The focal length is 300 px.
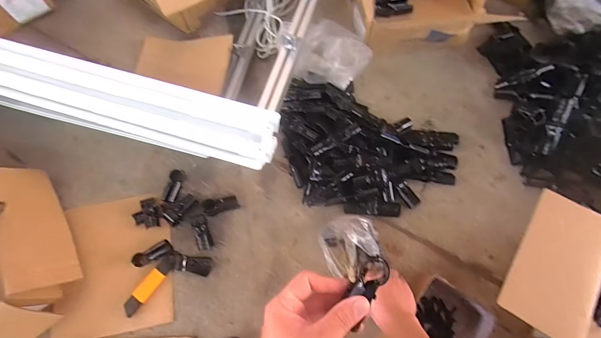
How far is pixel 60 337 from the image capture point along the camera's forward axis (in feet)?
2.063

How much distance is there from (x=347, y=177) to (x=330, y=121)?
16.4cm

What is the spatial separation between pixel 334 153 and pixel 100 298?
1.970 ft

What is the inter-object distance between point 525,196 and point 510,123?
192 mm

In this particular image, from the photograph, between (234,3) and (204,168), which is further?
(234,3)

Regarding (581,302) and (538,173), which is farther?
(538,173)

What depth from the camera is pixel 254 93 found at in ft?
2.794

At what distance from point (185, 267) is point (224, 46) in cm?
57.4

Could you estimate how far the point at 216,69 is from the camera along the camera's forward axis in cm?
83.0

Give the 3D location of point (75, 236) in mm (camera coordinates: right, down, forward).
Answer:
(-508, 152, 686)

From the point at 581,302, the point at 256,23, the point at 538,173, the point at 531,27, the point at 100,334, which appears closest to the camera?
the point at 581,302

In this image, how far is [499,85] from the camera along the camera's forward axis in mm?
876

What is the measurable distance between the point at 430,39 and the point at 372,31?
177 millimetres

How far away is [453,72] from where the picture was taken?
89.6 cm

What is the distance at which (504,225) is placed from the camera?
72.2cm

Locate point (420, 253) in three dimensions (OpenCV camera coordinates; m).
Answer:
(0.273, 0.193, 0.690)

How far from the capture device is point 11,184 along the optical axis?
0.666 m

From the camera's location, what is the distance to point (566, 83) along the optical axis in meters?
0.793

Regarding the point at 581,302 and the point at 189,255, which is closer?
the point at 581,302

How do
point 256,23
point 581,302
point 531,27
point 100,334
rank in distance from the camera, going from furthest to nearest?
point 531,27, point 256,23, point 100,334, point 581,302

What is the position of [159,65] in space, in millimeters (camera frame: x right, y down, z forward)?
(-406, -299, 875)

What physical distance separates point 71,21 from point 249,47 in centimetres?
64.2

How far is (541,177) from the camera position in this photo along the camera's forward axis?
0.745 meters
